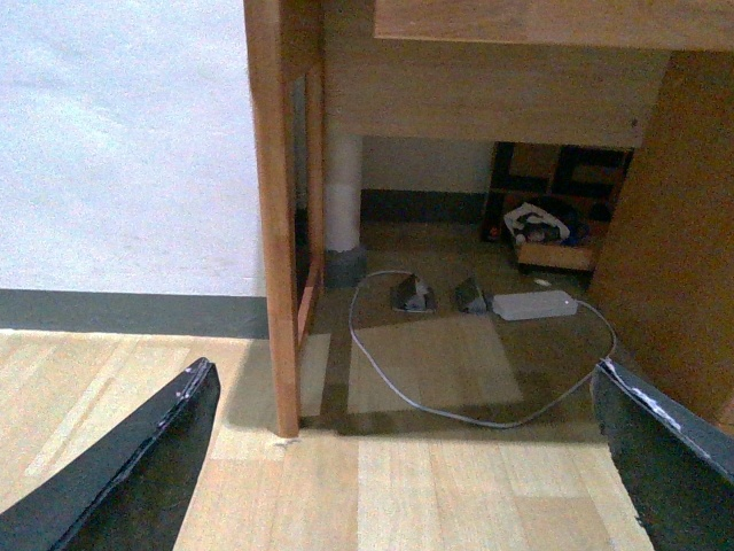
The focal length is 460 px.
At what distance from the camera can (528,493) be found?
67.6cm

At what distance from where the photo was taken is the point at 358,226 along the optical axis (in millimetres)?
1115

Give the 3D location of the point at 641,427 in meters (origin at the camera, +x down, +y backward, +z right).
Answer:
(0.027, -0.084, 0.051)

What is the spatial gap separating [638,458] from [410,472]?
0.673 metres

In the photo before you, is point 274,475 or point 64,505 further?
point 274,475

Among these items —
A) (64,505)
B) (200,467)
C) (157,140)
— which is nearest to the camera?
(64,505)

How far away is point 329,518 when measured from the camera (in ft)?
2.087

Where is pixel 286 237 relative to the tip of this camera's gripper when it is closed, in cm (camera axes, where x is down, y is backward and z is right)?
(-7.9, -48.8, -11.2)

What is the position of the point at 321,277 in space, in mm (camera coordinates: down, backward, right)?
(-12, -1097, -107)

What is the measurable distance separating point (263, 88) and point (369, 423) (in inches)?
21.75

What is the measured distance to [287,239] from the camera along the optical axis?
0.595 metres

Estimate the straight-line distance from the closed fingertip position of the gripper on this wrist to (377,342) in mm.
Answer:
874

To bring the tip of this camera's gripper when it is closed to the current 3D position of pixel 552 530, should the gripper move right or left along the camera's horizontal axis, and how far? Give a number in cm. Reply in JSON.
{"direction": "right", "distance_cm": 24.8}

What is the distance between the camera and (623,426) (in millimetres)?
89

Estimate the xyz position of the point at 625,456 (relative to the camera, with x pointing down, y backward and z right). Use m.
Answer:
(0.034, -0.089, 0.051)

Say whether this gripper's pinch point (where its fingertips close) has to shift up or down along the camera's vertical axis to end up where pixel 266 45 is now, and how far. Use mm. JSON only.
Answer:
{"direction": "up", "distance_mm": 261}

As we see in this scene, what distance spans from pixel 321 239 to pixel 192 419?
971mm

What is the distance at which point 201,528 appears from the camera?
2.042ft

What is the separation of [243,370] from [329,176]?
1.491 ft

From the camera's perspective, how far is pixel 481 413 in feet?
2.676

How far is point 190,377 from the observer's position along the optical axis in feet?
0.298

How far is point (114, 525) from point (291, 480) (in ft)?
2.218

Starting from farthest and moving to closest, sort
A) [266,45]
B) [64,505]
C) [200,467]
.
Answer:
[266,45] > [200,467] > [64,505]

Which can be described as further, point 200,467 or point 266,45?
point 266,45

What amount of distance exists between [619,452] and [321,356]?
33.94 inches

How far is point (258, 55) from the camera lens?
1.528 ft

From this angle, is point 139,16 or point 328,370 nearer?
point 139,16
